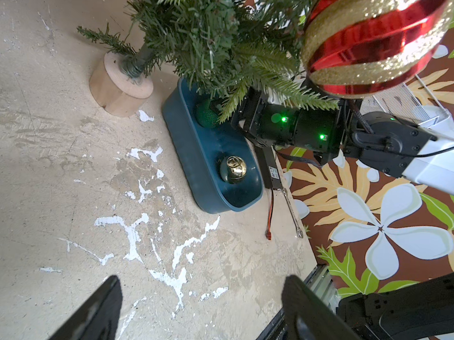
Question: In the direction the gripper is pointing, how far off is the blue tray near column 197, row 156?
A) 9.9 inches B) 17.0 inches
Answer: A) 9.9 inches

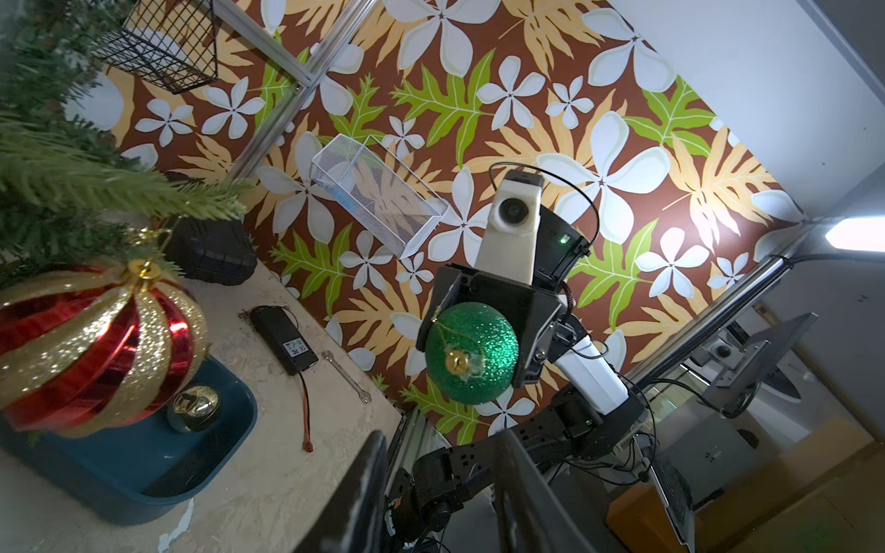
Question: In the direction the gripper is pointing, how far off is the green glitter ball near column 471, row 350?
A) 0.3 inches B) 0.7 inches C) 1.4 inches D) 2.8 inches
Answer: D) 2.8 inches

